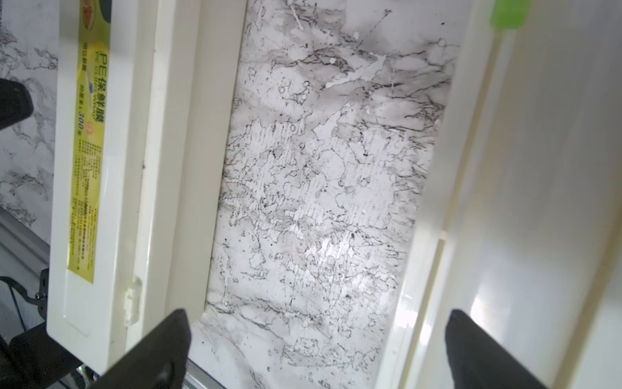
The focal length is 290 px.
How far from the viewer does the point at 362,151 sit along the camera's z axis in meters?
0.22

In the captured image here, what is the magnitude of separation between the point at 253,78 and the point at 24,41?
0.35 metres

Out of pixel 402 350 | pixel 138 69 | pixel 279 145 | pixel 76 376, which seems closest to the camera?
pixel 402 350

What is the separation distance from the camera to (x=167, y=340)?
0.289 feet

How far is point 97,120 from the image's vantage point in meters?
0.19

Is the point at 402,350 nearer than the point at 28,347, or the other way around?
the point at 402,350

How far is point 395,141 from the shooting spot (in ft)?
0.67

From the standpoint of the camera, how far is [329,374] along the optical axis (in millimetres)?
259

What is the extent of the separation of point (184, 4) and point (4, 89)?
9.8cm

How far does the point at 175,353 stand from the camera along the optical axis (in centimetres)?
9.3

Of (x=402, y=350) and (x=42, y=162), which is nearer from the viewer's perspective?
(x=402, y=350)

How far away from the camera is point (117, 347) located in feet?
0.75

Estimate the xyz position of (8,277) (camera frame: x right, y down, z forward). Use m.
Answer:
(-0.419, 0.105, 0.432)

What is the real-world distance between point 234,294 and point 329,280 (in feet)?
0.33

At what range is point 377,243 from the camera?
224 millimetres

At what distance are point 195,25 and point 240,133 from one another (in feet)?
0.29

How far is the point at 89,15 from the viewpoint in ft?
0.60

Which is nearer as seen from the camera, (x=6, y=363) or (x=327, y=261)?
(x=327, y=261)

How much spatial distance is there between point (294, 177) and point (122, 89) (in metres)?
0.13

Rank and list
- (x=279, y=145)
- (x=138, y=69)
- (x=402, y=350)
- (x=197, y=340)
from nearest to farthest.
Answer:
(x=402, y=350), (x=138, y=69), (x=279, y=145), (x=197, y=340)

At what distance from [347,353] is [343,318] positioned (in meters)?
0.03

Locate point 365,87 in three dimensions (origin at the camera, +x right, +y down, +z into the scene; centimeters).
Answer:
(4.0, -7.3, 20.7)

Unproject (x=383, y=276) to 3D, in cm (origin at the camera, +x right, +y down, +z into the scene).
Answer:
(5.5, 5.7, 22.7)
